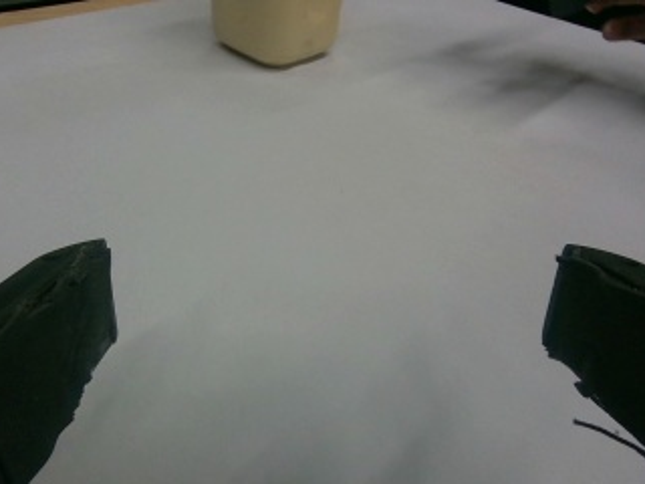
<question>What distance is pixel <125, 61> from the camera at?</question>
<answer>0.317 meters</answer>
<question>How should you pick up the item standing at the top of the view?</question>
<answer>Grip its sides gently, keeping it upright.</answer>
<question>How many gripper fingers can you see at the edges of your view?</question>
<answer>Two.</answer>
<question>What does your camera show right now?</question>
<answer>Two dark gripper fingers are spread apart over a mostly empty white surface, with the lower part of a beige container at the top and part of a person's hand in the top right corner.</answer>
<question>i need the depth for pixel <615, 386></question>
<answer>0.076 meters</answer>
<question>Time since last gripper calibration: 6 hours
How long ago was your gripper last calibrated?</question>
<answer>My gripper was last calibrated 6 hours ago.</answer>
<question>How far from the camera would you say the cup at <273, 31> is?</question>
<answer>0.313 meters</answer>
